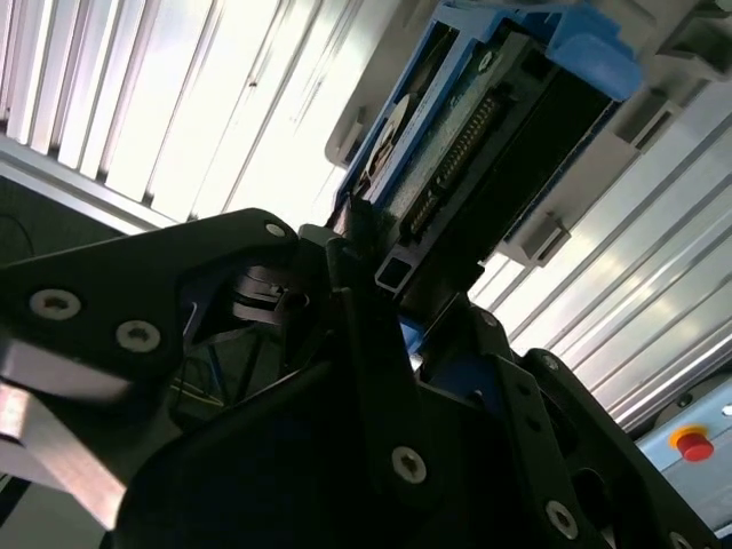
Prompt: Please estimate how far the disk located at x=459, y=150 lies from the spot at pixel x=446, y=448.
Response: About 7.1 centimetres.

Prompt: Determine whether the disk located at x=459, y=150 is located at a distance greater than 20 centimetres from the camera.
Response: No.

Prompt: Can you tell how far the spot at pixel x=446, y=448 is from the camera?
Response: About 8.3 centimetres.

